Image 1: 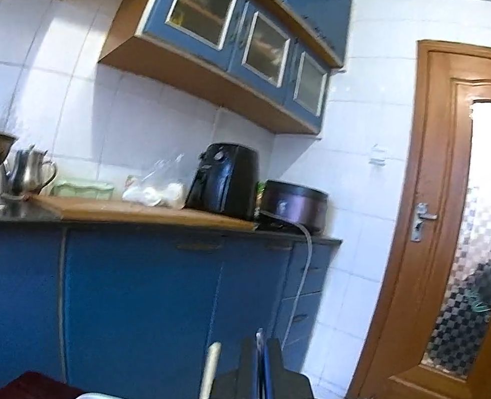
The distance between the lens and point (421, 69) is 1.307 metres.
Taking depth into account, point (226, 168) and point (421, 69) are 1.139 metres apart.
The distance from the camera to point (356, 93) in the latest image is 1.531 metres.
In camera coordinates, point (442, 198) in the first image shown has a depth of 1.186 metres.
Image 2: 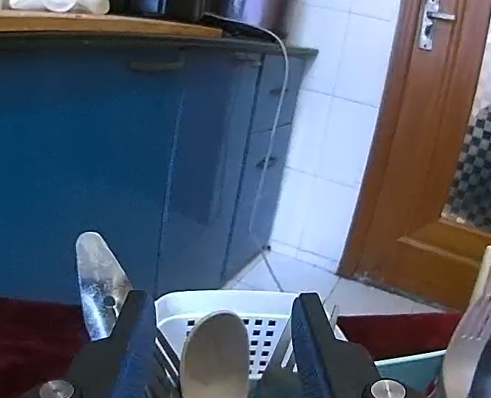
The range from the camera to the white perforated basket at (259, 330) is 0.327 metres.
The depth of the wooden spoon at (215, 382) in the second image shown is 0.155 metres.
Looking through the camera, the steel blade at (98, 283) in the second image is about 0.149 metres away.
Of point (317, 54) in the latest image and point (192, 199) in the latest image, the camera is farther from point (317, 54) in the latest image.
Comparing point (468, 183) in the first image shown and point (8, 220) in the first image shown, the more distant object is point (468, 183) in the first image shown.
